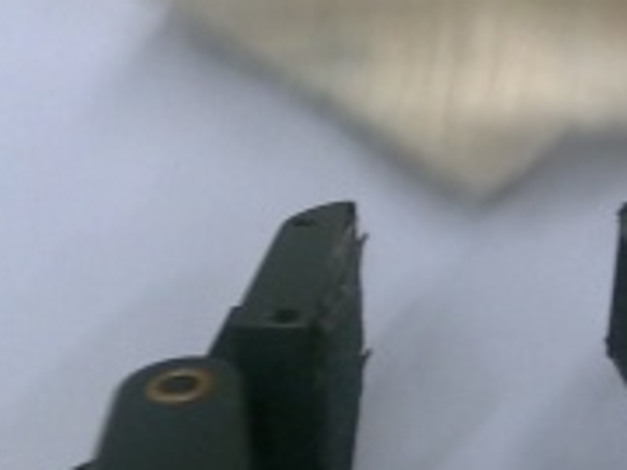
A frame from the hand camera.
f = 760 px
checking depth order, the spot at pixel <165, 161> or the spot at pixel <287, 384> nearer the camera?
the spot at pixel <287, 384>
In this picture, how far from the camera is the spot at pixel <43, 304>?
0.145 m
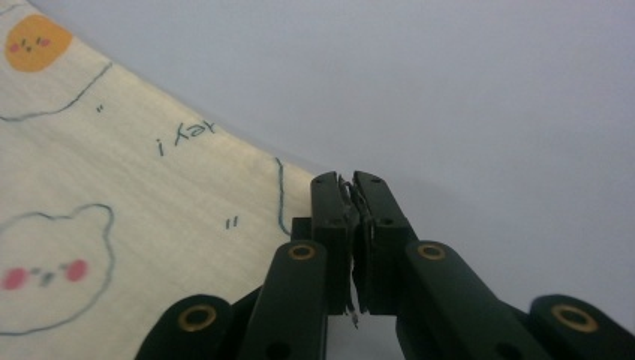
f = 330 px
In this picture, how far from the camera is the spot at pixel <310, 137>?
0.148 m
